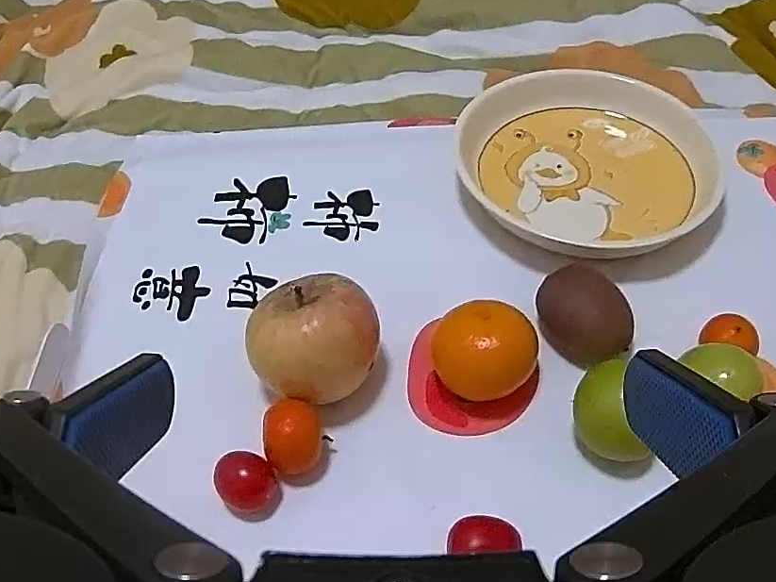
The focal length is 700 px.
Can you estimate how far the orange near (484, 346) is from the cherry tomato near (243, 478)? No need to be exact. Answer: 14 cm.
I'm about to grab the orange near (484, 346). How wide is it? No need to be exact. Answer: 6 cm.
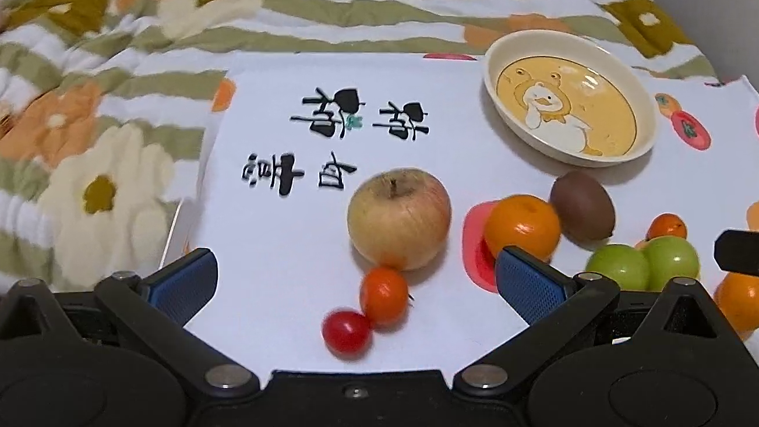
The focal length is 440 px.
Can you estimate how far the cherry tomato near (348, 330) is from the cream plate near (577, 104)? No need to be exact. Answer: 33 cm.
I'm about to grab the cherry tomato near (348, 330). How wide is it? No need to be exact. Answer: 3 cm.
